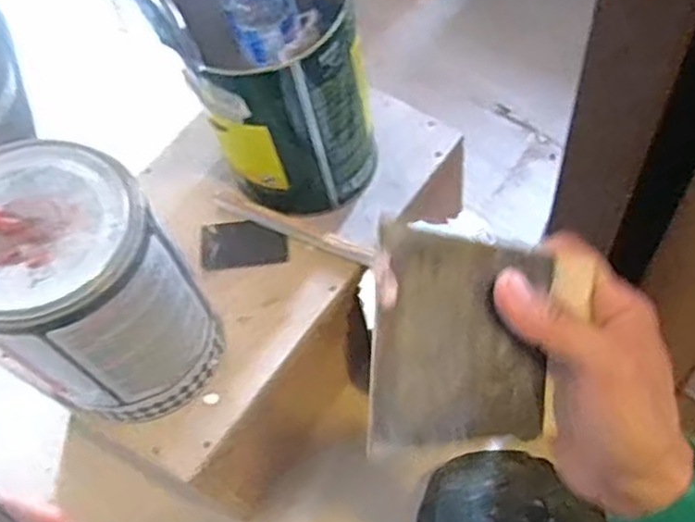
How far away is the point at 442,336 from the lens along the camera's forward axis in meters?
0.294

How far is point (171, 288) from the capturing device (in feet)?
2.052

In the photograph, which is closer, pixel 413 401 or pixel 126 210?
pixel 413 401

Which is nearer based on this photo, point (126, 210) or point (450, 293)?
point (450, 293)

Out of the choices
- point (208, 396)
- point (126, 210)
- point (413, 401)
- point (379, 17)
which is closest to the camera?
point (413, 401)

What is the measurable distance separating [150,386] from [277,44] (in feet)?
1.108

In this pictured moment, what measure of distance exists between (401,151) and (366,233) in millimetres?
131

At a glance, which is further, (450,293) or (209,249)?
(209,249)

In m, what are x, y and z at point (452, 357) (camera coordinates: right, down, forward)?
(0.046, 0.042, 0.294)

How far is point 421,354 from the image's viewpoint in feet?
0.960

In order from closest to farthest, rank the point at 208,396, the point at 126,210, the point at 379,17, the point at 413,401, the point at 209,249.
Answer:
the point at 413,401 → the point at 126,210 → the point at 208,396 → the point at 209,249 → the point at 379,17

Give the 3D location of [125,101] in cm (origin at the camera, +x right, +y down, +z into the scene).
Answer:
(-42.6, -30.3, 160.9)

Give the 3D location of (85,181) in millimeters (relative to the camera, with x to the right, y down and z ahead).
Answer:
(-191, -53, 599)

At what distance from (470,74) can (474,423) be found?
1048mm

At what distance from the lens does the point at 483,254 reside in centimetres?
29.6

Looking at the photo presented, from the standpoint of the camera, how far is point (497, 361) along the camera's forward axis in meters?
0.297

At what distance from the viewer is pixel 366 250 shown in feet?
2.520

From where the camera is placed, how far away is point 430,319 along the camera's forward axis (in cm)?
29.3

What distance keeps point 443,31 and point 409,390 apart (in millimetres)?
1079

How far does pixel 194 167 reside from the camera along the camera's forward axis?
0.860m

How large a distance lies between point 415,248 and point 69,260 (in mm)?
358

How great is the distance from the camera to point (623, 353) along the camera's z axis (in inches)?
10.85

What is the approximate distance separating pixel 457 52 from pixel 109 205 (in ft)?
2.723
